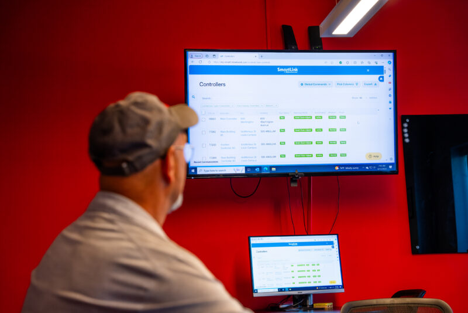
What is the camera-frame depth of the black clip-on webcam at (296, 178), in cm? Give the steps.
Edges: (296, 169), (296, 186)
Actual span across the line of sight ≈ 9.9 cm
Apparent span = 186 - 169 = 17 px
Focal length ≈ 470 px
Depth = focal length × actual span / apparent span = 470 × 9.9 / 17 = 273.7 cm
